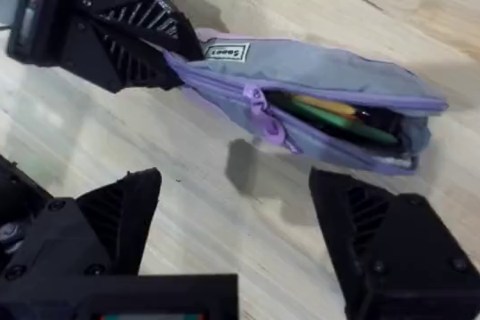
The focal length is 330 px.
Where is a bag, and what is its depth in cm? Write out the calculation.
Pixel: (250, 68)
Edges: (166, 60), (429, 131)
Size in pixels = sqrt((429 - 166)^2 + (131 - 60)^2) = 272 px
True size ≈ 20.0 cm
Depth = focal length * true size / size in pixels = 330 * 20.0 / 272 = 24.3 cm
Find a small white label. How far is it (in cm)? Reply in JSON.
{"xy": [230, 52], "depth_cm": 26.4}
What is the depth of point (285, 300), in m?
0.35
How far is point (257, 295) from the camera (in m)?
0.36
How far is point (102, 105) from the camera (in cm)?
38.0
